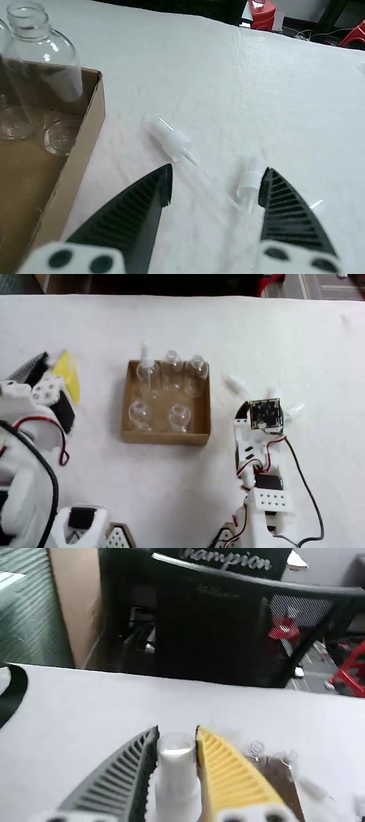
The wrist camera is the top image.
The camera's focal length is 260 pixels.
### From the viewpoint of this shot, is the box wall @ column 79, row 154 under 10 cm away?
no

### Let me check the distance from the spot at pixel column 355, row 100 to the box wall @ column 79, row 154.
My estimate is 31.8 cm.

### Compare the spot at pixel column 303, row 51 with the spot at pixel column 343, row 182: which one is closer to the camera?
The spot at pixel column 343, row 182 is closest.

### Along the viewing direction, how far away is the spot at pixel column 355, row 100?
It's roughly 31.5 cm from the lens.

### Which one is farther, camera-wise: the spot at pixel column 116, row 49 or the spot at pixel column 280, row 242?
The spot at pixel column 116, row 49, by depth.

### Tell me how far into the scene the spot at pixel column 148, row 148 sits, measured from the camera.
Estimated at 22.9 cm.

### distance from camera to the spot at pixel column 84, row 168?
It's roughly 20.2 cm from the lens.

